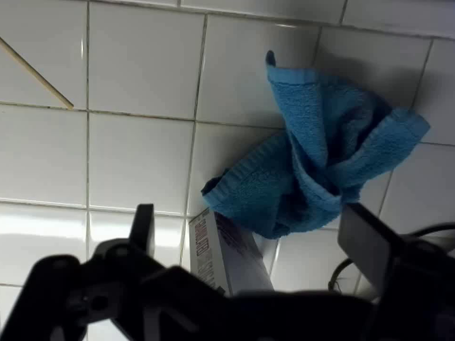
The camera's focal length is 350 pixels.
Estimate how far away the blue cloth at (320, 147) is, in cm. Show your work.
True size ≈ 16.4 cm
Endpoints: (278, 237), (351, 83)
Apparent size = √((351 - 278)² + (237 - 83)²) = 170 px
Depth = focal length · true size / apparent size = 350 · 16.4 / 170 = 33.8 cm
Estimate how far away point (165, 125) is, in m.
0.364
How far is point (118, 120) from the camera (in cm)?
36.3
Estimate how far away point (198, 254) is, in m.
0.314
